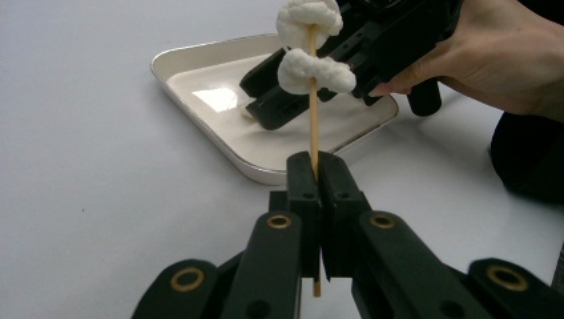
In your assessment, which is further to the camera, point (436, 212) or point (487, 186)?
point (487, 186)

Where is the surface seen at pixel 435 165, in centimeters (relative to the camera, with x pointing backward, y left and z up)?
(-21.1, -11.3, -0.4)

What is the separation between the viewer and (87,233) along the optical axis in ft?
0.42

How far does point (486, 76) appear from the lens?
0.560ft

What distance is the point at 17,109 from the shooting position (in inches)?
6.87

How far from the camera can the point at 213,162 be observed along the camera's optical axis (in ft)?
0.57

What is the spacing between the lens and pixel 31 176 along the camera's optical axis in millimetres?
144

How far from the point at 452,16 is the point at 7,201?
23.9 centimetres

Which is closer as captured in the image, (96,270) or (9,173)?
(96,270)

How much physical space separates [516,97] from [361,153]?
0.334 ft

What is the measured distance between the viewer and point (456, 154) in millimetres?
225

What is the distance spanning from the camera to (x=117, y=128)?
180mm

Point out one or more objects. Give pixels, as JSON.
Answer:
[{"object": "skewer", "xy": [313, 100]}]

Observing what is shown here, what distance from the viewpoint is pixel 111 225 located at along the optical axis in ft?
0.44

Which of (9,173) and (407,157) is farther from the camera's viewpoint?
(407,157)

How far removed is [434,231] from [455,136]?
117 millimetres

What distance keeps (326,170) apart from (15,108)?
0.659 ft

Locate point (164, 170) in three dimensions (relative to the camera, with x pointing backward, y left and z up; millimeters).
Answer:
(-163, 67, -6)
